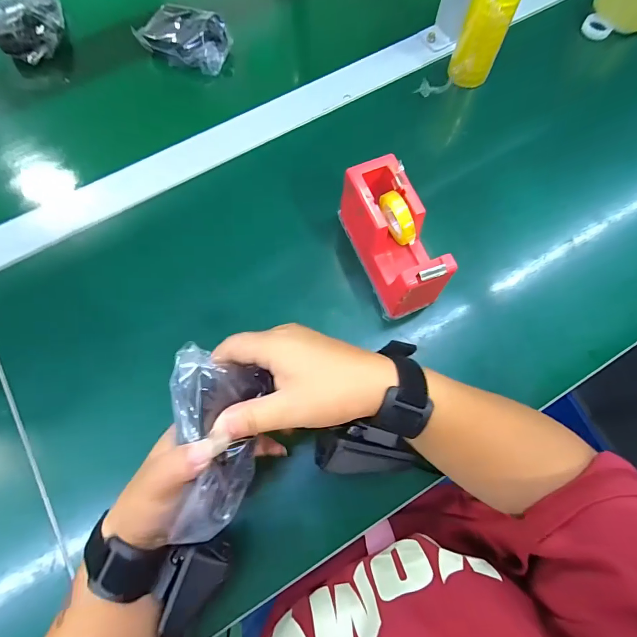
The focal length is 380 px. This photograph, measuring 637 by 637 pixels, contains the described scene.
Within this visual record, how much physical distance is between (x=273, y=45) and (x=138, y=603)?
37.54 inches

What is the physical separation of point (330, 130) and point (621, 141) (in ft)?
3.748

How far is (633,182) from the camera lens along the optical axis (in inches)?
42.83

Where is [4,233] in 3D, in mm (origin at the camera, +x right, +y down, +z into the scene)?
(-347, -93, 419)

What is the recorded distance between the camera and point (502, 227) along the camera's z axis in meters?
0.841

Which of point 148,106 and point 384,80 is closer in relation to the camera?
point 384,80

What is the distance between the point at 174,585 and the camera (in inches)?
9.88

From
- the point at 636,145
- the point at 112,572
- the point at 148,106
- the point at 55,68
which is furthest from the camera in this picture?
the point at 636,145

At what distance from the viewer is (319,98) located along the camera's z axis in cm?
45.7

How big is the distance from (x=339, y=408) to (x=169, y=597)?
17.7 cm

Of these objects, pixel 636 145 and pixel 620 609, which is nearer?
pixel 620 609

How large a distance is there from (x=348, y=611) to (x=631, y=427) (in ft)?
1.924

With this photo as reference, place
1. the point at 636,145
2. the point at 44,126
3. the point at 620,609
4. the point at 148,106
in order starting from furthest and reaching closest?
the point at 636,145
the point at 148,106
the point at 44,126
the point at 620,609

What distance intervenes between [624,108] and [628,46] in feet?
2.710

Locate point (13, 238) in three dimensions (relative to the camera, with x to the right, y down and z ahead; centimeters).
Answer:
(-33.6, -8.8, 41.9)

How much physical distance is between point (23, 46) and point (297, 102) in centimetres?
35.5

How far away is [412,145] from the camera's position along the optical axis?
1.758 ft

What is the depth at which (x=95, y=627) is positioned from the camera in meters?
0.243

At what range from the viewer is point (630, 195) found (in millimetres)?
1082

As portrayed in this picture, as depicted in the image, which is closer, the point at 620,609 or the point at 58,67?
the point at 620,609

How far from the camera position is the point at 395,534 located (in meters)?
0.390

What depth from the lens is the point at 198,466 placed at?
0.683 ft

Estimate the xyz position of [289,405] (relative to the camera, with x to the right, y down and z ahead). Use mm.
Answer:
(-18, 53, 228)
